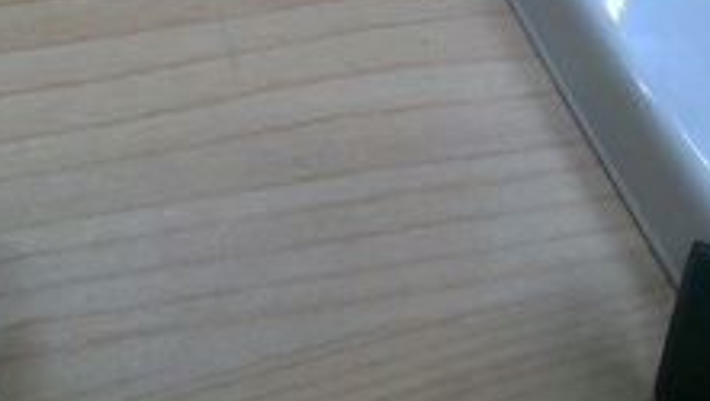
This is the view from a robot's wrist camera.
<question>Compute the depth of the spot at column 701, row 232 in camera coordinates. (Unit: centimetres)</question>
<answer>approximately 11.3 cm</answer>
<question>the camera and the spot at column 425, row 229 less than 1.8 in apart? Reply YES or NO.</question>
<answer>NO</answer>
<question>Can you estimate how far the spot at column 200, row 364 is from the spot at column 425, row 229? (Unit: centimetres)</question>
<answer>approximately 4.0 cm</answer>
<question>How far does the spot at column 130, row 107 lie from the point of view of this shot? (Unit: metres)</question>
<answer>approximately 0.114 m</answer>
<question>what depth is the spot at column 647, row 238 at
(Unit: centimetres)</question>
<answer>approximately 11.6 cm</answer>
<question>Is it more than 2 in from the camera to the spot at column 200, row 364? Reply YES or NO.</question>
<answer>YES</answer>
